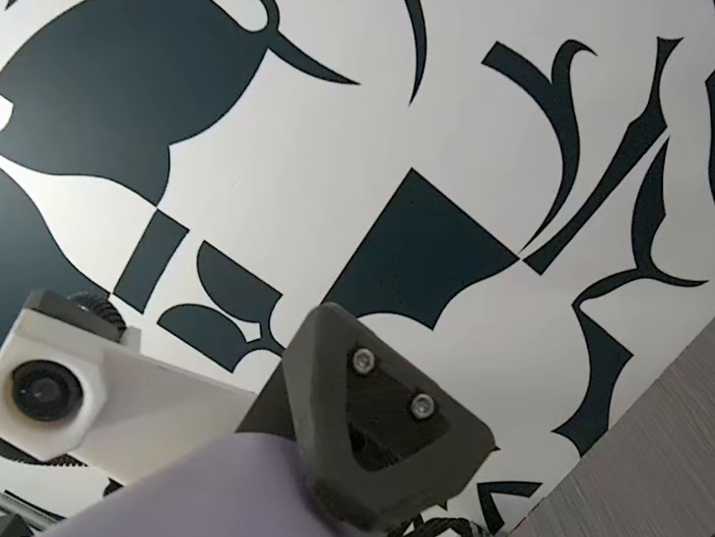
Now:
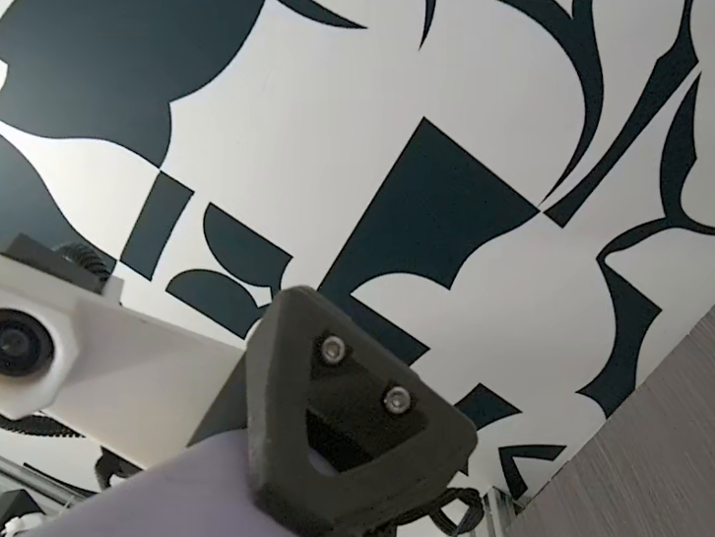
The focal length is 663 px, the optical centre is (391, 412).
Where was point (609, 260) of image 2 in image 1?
[584, 306]
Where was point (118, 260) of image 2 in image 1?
[112, 294]
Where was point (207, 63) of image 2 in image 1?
[207, 110]
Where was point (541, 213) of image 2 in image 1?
[520, 260]
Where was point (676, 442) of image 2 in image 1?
[646, 481]
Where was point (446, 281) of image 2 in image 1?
[430, 322]
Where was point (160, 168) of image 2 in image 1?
[156, 207]
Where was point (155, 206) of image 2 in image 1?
[150, 242]
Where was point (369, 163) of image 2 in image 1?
[359, 208]
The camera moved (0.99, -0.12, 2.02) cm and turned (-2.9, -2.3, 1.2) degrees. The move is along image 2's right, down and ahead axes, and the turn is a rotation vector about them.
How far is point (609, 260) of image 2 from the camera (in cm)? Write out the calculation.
In image 1: (584, 306)
Lens distortion: small, but non-square pixels can throw off triangulation
Depth by eye ≈ 64.0 cm
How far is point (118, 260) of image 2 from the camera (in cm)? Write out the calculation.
In image 1: (112, 294)
Lens distortion: small, but non-square pixels can throw off triangulation
Depth by eye ≈ 63.0 cm
